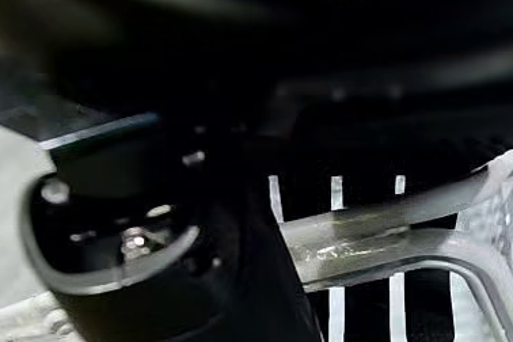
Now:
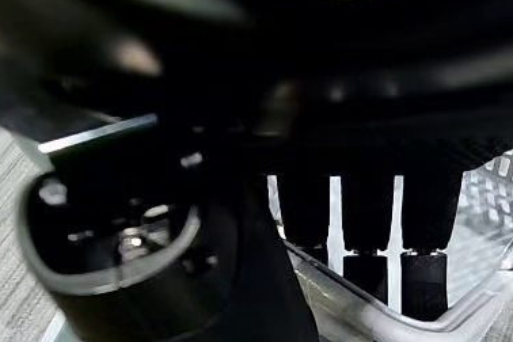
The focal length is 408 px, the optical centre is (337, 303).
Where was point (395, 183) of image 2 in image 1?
on the gripper
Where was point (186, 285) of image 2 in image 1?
on the gripper
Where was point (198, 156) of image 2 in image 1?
on the gripper
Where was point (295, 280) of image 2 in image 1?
on the gripper
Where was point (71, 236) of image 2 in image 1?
on the gripper
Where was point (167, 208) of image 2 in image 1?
on the gripper
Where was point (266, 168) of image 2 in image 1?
on the gripper
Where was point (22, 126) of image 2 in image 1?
on the gripper
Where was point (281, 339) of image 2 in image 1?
on the gripper
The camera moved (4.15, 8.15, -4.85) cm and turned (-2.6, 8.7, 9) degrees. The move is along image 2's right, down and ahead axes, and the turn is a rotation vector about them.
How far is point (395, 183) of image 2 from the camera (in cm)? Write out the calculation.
Same point in image 1: it moves with the camera, so can't triangulate
Depth by eye ~ 10.5 cm
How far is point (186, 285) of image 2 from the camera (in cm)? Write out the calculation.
Same point in image 1: it moves with the camera, so can't triangulate
Depth by eye ~ 5.3 cm
